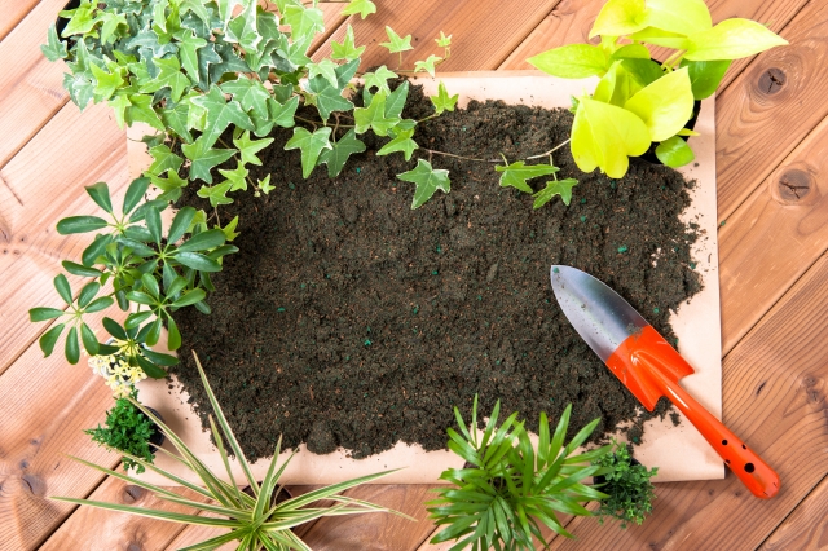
The small green plant located at (512,483) is approximately 6 inches in width.
Measured end to end, the orange trowel handle is approximately 7 inches.
